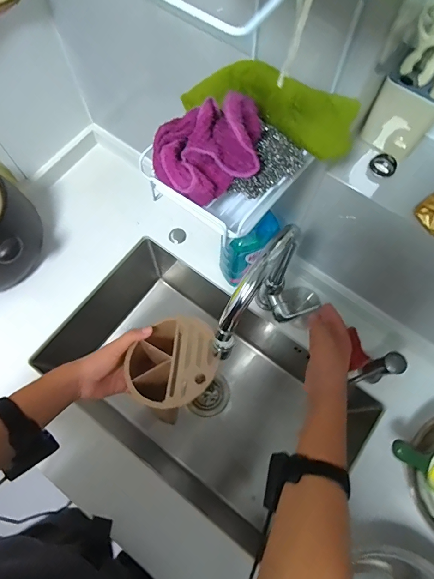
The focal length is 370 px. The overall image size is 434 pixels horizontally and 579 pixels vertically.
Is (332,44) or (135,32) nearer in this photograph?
(332,44)

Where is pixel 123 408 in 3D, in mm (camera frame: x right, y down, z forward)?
(-310, 397, 1225)

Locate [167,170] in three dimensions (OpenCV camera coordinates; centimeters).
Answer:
(-5.1, -12.4, 38.0)

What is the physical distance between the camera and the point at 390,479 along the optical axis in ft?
2.097

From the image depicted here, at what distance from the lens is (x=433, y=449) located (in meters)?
0.591

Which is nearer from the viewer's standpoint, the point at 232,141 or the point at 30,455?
the point at 232,141

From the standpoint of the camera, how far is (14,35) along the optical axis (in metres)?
0.599

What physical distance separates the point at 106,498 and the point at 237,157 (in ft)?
2.220

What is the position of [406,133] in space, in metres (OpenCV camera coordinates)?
(0.257, -0.210, 0.496)

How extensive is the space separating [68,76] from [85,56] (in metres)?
0.053

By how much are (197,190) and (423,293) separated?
70.2 centimetres

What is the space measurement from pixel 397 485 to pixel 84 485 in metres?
0.574

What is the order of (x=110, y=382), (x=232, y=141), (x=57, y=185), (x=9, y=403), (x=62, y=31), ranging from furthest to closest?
(x=57, y=185) → (x=62, y=31) → (x=110, y=382) → (x=9, y=403) → (x=232, y=141)

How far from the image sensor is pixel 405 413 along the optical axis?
672mm

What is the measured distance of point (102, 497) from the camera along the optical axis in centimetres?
71.0

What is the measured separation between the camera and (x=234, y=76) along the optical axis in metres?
0.427

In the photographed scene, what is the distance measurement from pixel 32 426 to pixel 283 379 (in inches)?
33.07

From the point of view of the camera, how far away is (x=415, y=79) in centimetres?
43.6

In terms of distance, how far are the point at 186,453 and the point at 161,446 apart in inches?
3.38

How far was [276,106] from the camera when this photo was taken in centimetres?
41.6

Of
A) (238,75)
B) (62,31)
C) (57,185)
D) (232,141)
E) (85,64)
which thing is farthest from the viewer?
(57,185)

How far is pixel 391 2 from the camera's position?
0.316m

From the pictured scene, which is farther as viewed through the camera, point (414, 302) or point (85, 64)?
point (414, 302)
